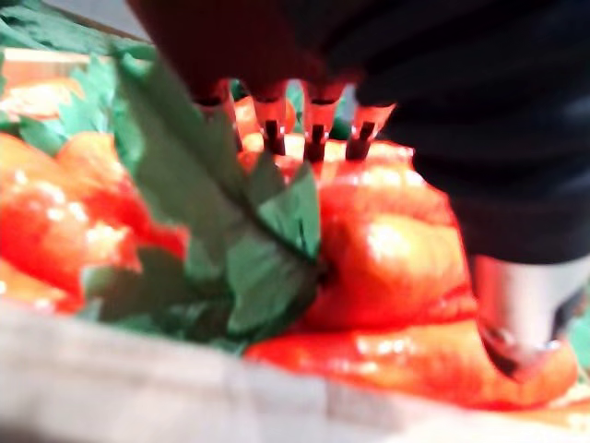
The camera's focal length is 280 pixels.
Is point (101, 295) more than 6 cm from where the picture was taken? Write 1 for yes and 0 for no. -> 1
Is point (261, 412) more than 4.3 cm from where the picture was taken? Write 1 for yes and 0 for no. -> 1
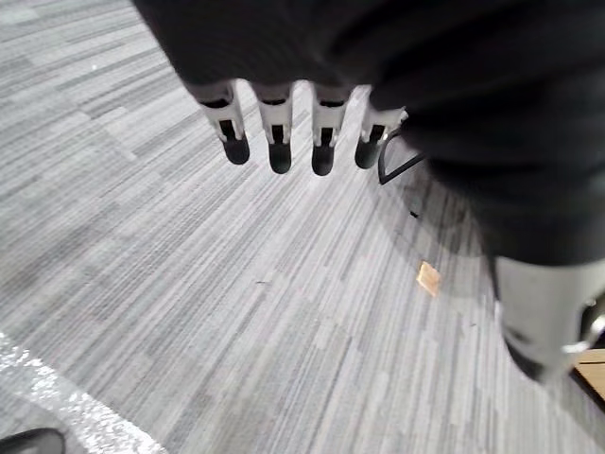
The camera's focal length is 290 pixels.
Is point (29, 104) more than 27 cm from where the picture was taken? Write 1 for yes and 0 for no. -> 1
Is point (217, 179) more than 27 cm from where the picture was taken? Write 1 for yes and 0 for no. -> 1
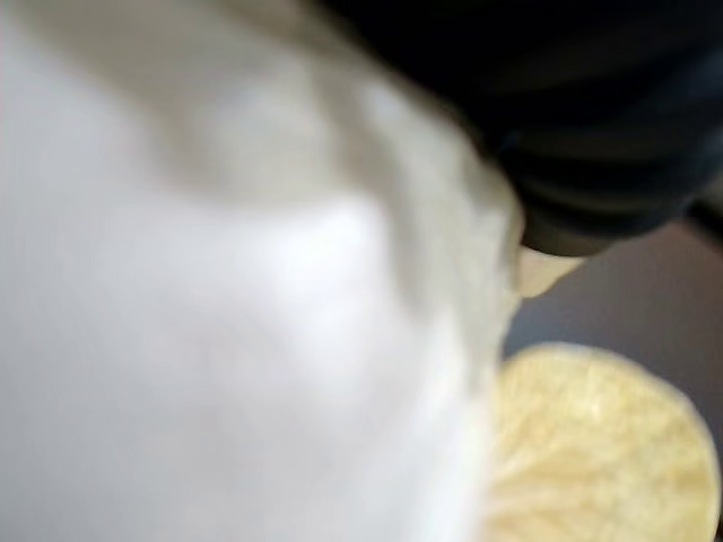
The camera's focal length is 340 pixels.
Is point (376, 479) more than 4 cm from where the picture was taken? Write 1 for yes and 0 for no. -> 1
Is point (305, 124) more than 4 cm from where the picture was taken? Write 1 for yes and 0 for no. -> 1
